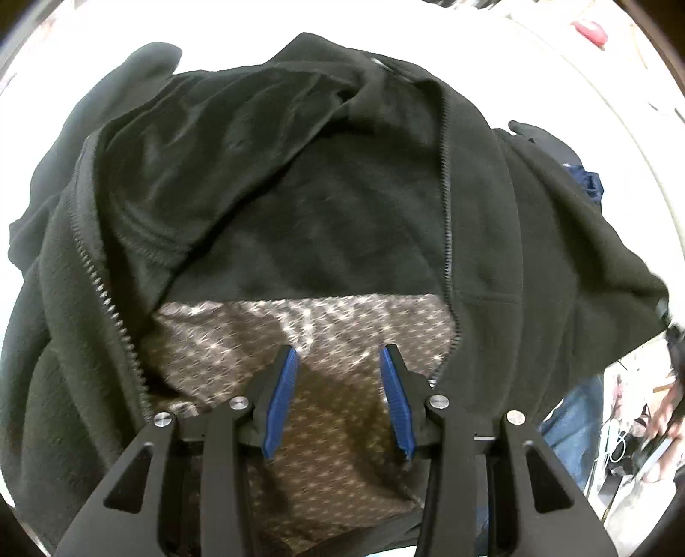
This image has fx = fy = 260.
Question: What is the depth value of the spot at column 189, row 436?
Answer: 65 mm

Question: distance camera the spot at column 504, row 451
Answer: 58 mm

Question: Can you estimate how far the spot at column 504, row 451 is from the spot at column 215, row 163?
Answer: 219 mm

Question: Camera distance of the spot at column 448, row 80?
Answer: 418 mm

